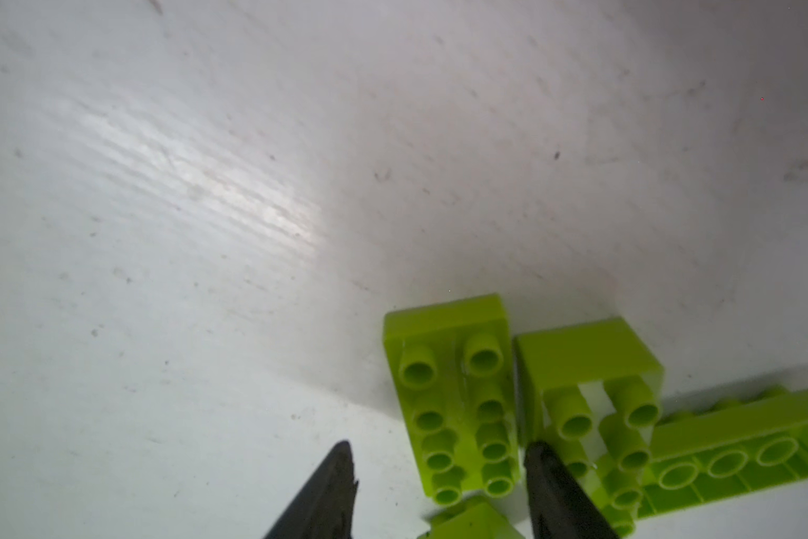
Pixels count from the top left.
- Taking rightward in the camera view as positive, is the sideways position of the green brick at <753, 446> minus that of the gripper negative or positive?
- Positive
- If the green lego at <445, 343> were stacked directly on top of the green brick at <753, 446>, which way would the green lego at <445, 343> have to shift sideways in the image: right or left?
- Right
